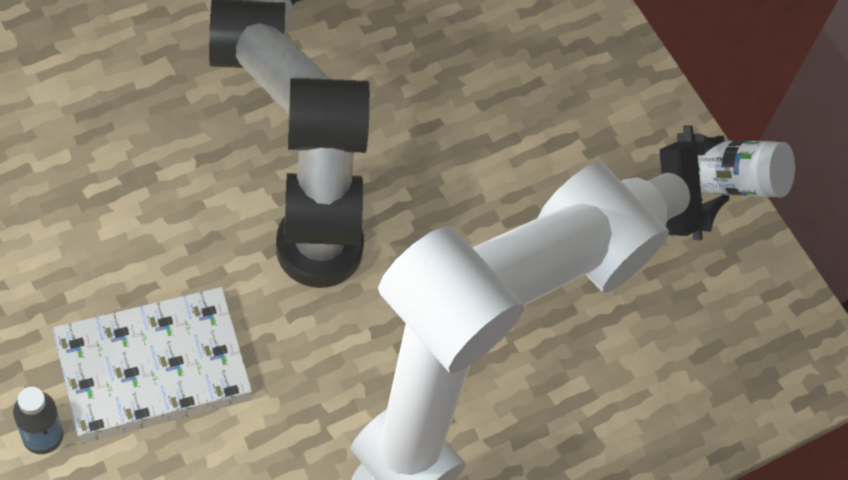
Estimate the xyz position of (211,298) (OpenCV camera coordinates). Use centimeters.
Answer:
(-27.3, 7.5, 203.6)

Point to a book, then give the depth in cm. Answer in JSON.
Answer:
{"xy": [151, 365], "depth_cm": 198.6}

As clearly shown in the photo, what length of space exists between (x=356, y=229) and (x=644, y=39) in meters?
0.606

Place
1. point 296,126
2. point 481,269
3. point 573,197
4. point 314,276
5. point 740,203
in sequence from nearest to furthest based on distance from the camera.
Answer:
1. point 481,269
2. point 573,197
3. point 296,126
4. point 314,276
5. point 740,203

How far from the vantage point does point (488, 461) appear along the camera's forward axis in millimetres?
2006

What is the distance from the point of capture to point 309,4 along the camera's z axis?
2.298 meters

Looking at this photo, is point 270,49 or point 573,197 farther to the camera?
point 270,49

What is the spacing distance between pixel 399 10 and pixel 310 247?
450 mm

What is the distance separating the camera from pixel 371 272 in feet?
6.925

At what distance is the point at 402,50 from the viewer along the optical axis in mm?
2278

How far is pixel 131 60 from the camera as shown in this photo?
222.4 centimetres

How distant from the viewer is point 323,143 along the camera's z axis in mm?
1920

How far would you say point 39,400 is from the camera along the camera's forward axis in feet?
6.080

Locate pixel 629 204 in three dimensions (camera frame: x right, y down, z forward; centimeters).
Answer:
(20.6, -3.6, 158.4)

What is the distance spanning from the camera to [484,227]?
215.9 cm

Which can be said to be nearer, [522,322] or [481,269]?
[481,269]

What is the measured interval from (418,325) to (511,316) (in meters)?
0.085

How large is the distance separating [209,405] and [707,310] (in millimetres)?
679
